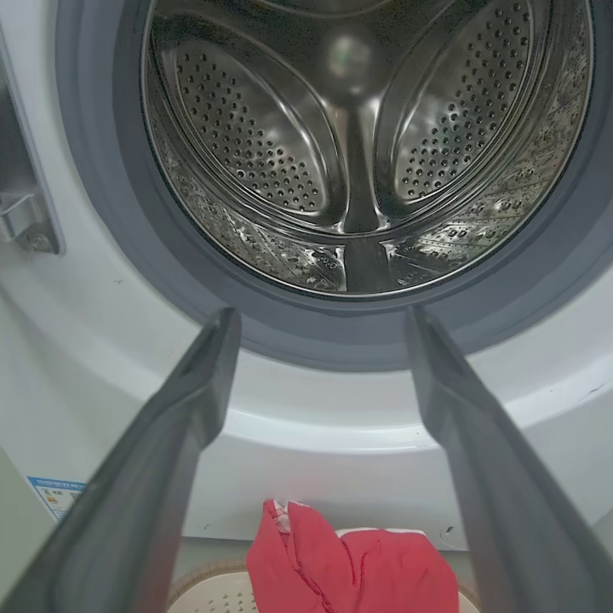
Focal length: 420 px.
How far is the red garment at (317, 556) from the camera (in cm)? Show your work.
Physical size ≈ 17.2 cm
Endpoints: (248, 556), (440, 556)
Size in pixels = 440 - 248 = 192 px
Depth = focal length * physical size / size in pixels = 420 * 17.2 / 192 = 37.6 cm
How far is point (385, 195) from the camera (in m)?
0.655
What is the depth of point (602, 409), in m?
0.327
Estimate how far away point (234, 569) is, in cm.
36.4
